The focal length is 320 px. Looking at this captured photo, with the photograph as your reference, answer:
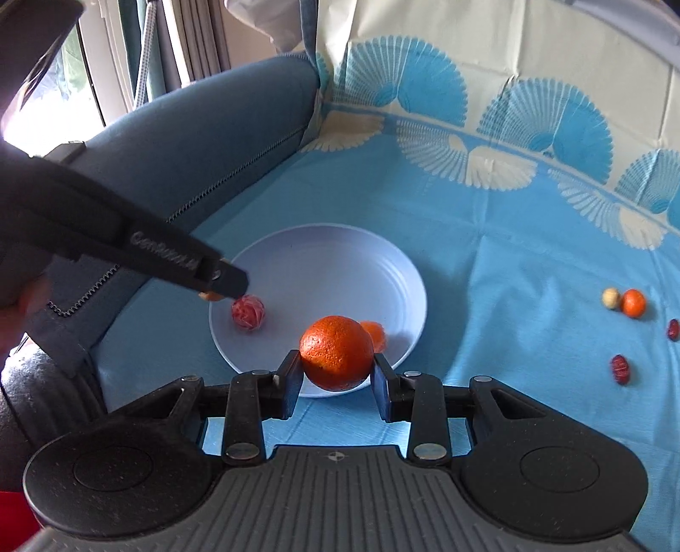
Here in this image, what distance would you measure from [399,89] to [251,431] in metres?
0.599

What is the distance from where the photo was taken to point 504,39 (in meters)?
0.361

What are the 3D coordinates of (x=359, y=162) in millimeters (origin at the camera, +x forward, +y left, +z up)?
(480, -33, 196)

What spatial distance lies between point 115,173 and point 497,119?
1.915 feet

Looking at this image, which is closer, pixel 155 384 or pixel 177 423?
pixel 177 423

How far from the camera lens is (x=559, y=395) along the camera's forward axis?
8.63 inches

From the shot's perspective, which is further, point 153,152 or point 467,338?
point 153,152

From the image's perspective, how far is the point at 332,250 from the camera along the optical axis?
33.4 cm

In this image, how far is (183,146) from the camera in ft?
1.109

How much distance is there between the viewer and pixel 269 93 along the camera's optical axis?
0.448 m

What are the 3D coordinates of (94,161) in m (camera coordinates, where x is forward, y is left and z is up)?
(0.254, 0.271, 0.138)

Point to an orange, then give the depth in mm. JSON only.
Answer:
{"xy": [335, 353], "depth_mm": 126}

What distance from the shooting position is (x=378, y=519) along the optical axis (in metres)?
0.040

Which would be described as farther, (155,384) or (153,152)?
(153,152)

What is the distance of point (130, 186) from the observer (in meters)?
0.285

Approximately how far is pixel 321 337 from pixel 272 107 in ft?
1.517

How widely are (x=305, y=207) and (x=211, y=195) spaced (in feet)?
0.430

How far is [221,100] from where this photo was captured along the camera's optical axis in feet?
1.262
